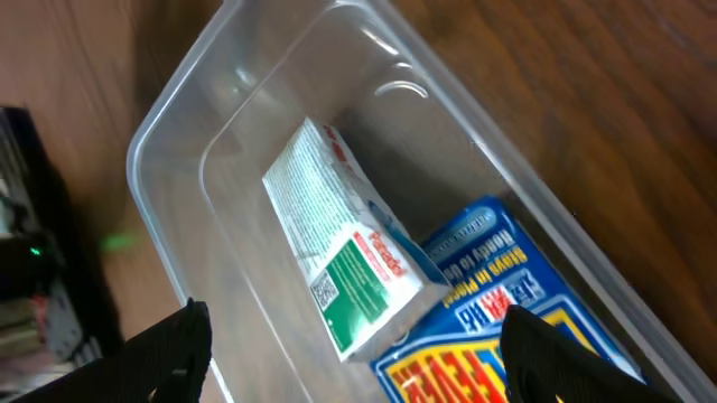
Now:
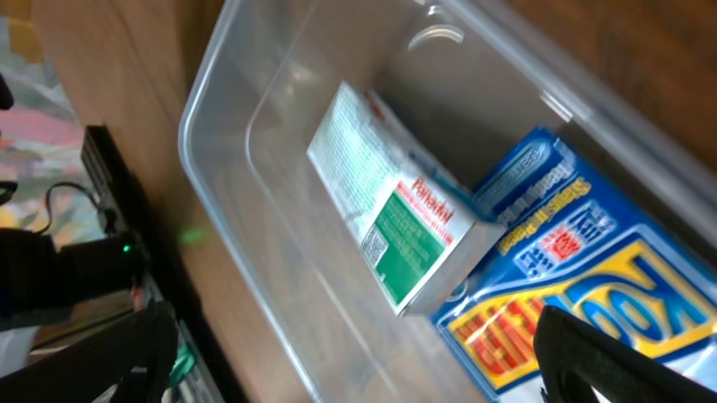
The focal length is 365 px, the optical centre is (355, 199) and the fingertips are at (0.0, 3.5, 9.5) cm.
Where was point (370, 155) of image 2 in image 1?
[330, 197]
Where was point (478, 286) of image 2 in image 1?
[420, 334]
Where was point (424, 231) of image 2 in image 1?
[378, 283]
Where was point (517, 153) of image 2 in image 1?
[466, 216]
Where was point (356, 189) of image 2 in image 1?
[313, 229]
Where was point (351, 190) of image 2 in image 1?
[307, 229]
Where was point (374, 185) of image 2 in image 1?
[332, 228]
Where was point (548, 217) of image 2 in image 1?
[489, 278]
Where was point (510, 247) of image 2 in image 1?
[453, 301]
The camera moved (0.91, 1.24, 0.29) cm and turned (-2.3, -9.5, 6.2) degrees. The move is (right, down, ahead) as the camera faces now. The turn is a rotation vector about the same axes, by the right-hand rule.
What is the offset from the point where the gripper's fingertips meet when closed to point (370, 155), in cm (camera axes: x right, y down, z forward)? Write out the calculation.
Same point in image 1: (330, 197)
Lens distortion: small
With the camera's turn undone = (330, 197) rotated by (2.3, 9.5, -6.2) degrees = (390, 182)
Disparity in y = 182 - 155 = 27 px
Pixels from centre = 182 - 199 = -17 px
Depth = (focal length · move down - pixels from centre · move ahead) / disparity = (365 · 1.24 - (-17) · 0.29) / 27 = (452.6 - (-4.93)) / 27 = 457.53 / 27 = 16.9 cm
Right of the camera = (x - centre x) · depth / focal length = (370 - 355) · 16.9 / 365 = 0.7 cm
Down from the camera = (y - centre y) · depth / focal length = (155 - 199) · 16.9 / 365 = -2.0 cm
From the fingertips = (right, down, depth) - fingertips = (0.7, -2.0, 16.9) - (0.0, 3.5, 9.5) = (0.7, -5.5, 7.4) cm
Between the fingers? no
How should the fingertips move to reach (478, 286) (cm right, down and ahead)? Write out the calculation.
Same point in image 1: (420, 334)
Lens distortion: small
With the camera's turn undone = (420, 334) rotated by (2.3, 9.5, -6.2) degrees = (498, 312)
Disparity in y = 312 - 286 = 26 px
Pixels from centre = 312 - 199 = 113 px
Depth = (focal length · move down - pixels from centre · move ahead) / disparity = (365 · 1.24 - 113 · 0.29) / 26 = (452.6 - 32.77) / 26 = 419.83 / 26 = 16.1 cm
Right of the camera = (x - centre x) · depth / focal length = (478 - 355) · 16.1 / 365 = 5.4 cm
Down from the camera = (y - centre y) · depth / focal length = (286 - 199) · 16.1 / 365 = 3.8 cm
From the fingertips = (right, down, depth) - fingertips = (5.4, 3.8, 16.1) - (0.0, 3.5, 9.5) = (5.4, 0.3, 6.6) cm
Between the fingers? no
